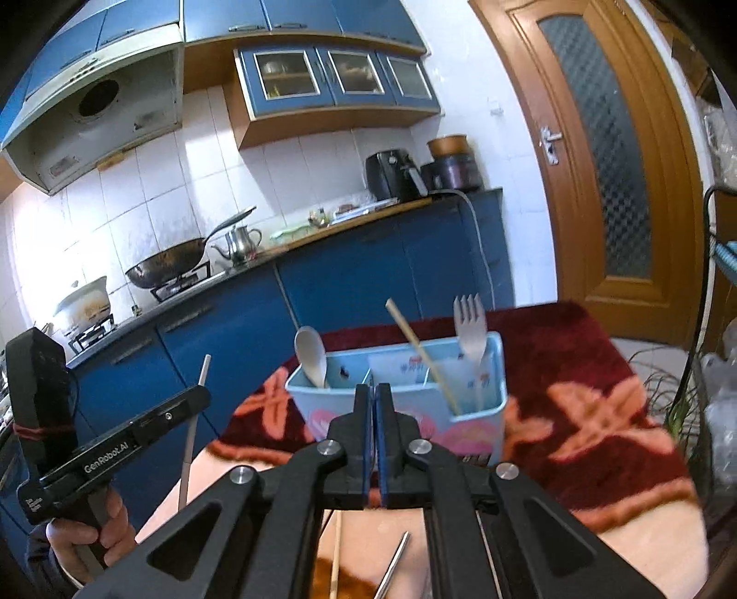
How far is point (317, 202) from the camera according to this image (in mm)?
1298

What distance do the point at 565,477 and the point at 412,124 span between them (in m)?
1.898

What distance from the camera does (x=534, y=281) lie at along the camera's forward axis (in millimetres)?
1404

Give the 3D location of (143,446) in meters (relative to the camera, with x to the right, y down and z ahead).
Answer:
(-0.132, 0.074, 0.112)

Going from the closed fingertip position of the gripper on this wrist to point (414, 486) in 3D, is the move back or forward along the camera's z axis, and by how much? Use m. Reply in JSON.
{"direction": "back", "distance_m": 0.061}

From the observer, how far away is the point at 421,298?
1092mm

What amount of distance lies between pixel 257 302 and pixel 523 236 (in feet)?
4.455

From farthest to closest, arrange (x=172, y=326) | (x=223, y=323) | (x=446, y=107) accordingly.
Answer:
1. (x=446, y=107)
2. (x=223, y=323)
3. (x=172, y=326)

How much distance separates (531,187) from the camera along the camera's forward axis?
115.3 centimetres

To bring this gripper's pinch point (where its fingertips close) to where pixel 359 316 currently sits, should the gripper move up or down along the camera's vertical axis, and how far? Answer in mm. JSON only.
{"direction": "up", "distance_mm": 46}

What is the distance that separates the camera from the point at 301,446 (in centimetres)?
32.4

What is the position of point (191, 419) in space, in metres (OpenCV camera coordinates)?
(-0.130, 0.073, 0.168)

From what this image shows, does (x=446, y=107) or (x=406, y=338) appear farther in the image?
(x=446, y=107)

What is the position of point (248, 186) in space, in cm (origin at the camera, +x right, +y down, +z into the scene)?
(-54.9, -60.9, 110.4)

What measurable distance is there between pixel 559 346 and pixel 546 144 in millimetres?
1132

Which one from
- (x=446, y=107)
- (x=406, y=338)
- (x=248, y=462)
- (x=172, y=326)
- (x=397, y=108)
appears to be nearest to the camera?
(x=248, y=462)

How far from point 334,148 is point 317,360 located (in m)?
1.390

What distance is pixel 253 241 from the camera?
1111 mm

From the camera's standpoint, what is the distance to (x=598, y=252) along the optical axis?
0.961m

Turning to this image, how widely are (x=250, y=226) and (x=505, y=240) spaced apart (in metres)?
1.321

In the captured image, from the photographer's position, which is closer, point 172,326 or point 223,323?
point 172,326

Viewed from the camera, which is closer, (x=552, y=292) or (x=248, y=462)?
(x=248, y=462)

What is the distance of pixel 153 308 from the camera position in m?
0.581

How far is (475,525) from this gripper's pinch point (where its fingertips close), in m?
0.085

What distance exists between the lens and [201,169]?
961 mm

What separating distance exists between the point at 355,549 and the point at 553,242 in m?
1.470

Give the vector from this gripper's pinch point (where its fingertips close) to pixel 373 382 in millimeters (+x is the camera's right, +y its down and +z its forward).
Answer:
(3, 26, 151)
